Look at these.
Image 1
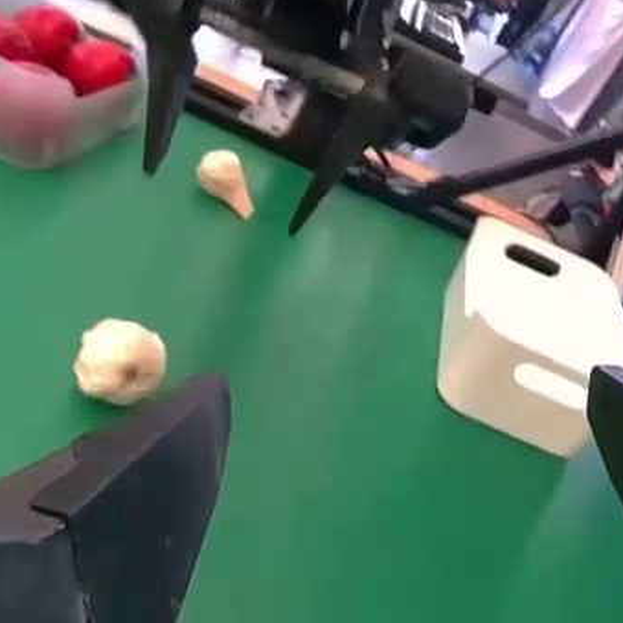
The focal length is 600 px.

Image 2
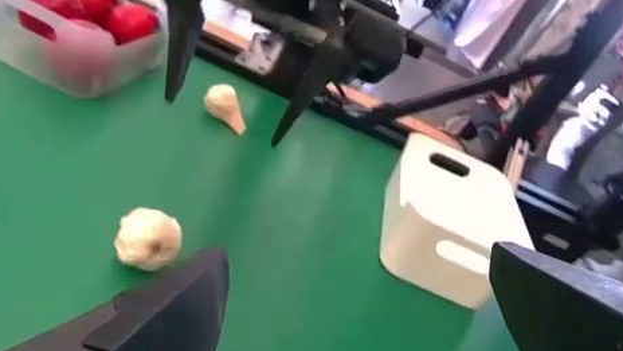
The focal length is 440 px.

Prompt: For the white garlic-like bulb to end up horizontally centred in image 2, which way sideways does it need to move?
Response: right

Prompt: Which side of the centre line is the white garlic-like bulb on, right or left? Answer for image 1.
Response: left

